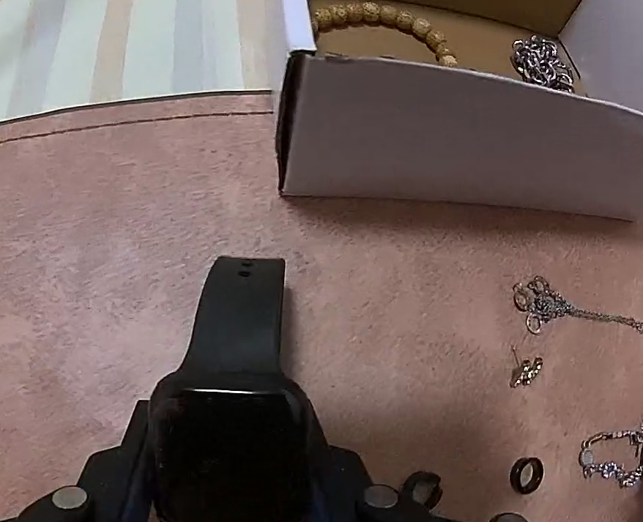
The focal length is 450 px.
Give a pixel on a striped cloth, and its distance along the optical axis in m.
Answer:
[72, 32], 0.168 m

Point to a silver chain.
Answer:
(540,61)

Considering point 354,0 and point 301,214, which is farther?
point 354,0

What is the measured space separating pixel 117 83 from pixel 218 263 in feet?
0.33

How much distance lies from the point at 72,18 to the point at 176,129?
9.4 cm

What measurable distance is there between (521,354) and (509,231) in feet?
0.16

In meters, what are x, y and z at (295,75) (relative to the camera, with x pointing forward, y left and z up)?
(0.098, 0.004, 0.043)

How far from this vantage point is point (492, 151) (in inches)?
5.18

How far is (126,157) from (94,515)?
0.13 m

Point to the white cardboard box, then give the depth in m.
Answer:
(474, 149), 0.130 m

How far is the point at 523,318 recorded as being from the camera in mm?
158

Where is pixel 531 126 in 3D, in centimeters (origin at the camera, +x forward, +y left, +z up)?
(11.7, -6.3, 3.9)

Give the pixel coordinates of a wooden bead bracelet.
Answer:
(387,21)

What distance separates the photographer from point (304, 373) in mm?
138

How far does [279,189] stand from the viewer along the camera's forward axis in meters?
0.15

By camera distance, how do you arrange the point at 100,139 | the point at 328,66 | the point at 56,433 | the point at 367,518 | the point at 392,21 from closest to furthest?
the point at 367,518 → the point at 328,66 → the point at 56,433 → the point at 100,139 → the point at 392,21

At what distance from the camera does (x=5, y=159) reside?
0.14 m

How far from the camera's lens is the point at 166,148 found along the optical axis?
0.511ft

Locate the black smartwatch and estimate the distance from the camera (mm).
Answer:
[229,457], 84 mm

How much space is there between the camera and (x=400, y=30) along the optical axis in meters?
0.20

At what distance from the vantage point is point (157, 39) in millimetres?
174

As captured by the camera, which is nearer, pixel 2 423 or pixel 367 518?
pixel 367 518
